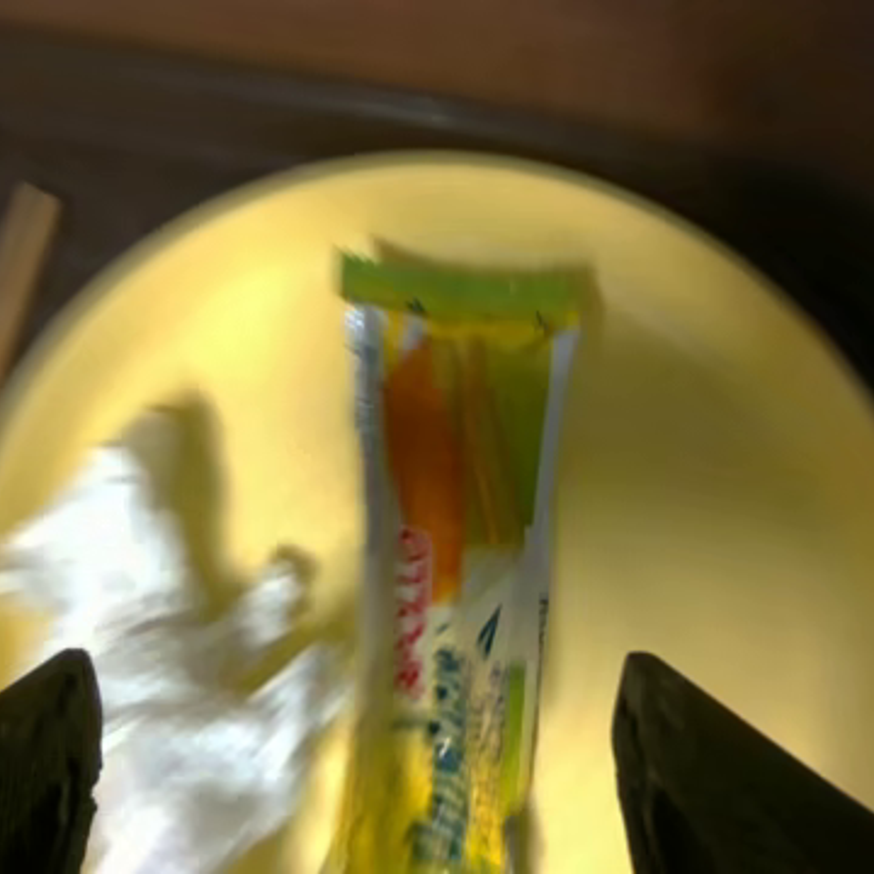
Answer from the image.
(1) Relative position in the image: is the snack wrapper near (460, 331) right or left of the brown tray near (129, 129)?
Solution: right
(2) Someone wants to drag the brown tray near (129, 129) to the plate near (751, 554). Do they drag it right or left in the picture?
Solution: right
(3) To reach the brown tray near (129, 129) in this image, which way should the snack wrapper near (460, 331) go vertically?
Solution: up
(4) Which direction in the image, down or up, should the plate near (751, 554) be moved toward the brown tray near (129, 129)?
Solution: up
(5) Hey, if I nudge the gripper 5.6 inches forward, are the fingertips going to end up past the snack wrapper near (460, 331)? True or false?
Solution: true
